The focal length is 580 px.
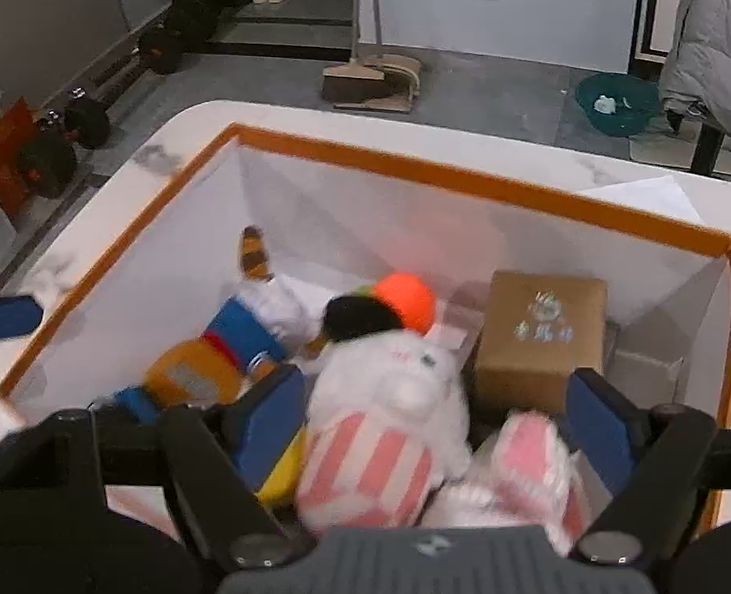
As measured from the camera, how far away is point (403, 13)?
1.871 m

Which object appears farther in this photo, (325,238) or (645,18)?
(645,18)

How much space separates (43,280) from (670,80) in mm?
837

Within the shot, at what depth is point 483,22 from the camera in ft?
5.896

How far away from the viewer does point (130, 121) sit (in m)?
2.098

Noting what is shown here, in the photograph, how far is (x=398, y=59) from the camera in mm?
1952

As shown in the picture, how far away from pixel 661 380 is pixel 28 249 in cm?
185.9

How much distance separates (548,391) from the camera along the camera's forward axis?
10.65 inches

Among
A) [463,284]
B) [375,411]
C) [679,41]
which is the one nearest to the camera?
[375,411]

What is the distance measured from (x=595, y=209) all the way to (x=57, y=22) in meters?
2.502

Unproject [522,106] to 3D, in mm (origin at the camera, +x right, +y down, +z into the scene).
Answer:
(485, -594, 1750)

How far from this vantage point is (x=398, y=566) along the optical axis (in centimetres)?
5.7

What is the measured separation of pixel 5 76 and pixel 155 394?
2245 millimetres

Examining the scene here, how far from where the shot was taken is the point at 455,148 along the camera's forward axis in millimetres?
504

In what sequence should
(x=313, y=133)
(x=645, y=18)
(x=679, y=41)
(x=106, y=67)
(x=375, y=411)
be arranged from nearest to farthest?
1. (x=375, y=411)
2. (x=313, y=133)
3. (x=679, y=41)
4. (x=645, y=18)
5. (x=106, y=67)

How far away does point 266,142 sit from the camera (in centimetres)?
35.1

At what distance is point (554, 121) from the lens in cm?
168.4

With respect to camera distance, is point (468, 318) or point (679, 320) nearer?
point (679, 320)

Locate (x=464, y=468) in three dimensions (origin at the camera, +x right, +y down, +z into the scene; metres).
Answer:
(0.043, 0.078, 0.261)

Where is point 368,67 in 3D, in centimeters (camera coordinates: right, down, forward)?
(-0.1, -76.2, 189.0)

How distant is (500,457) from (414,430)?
1.55 inches

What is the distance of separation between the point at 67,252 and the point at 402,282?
32.5cm
